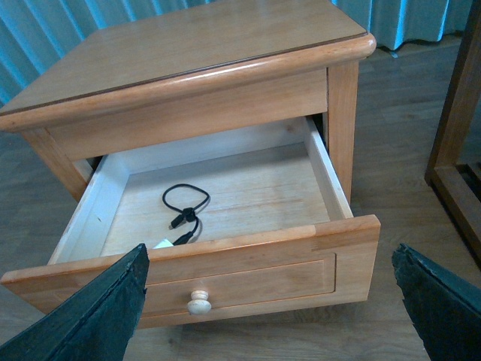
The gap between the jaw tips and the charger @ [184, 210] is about 36.3cm.
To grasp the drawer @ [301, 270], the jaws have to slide right.
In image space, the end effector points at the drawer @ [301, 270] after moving down.
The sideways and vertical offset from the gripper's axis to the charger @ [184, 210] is 9.4cm left and 19.1cm down.
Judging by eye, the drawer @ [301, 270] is 30.0cm from the camera.
